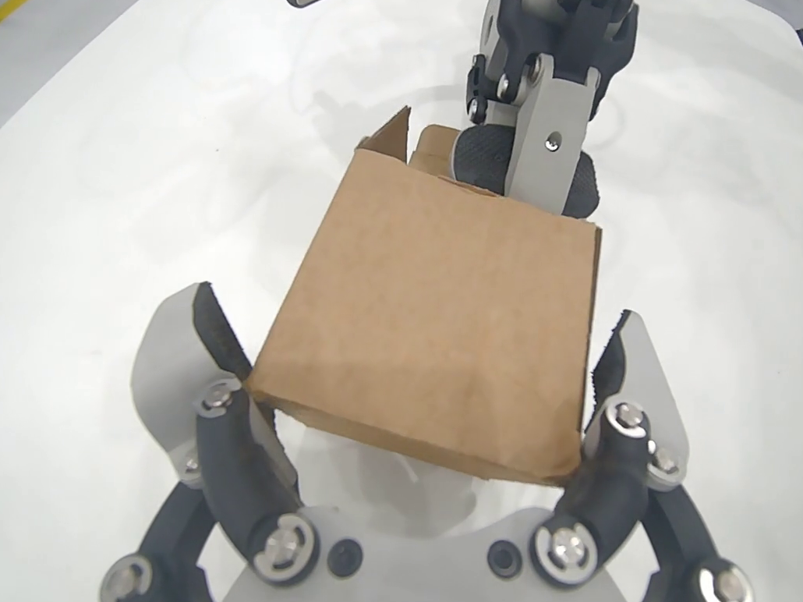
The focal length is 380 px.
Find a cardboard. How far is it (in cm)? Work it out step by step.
Position in the image: (433, 324)
Edges: (310, 245), (585, 371)
Apparent size = √((585 − 310)² + (371 − 245)²) = 302 px
Real size ≈ 8.4 cm
Depth = focal length × real size ÷ apparent size = 380 × 8.4 ÷ 302 = 10.6 cm
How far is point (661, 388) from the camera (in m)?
0.093
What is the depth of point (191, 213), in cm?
19.1
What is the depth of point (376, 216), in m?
0.112
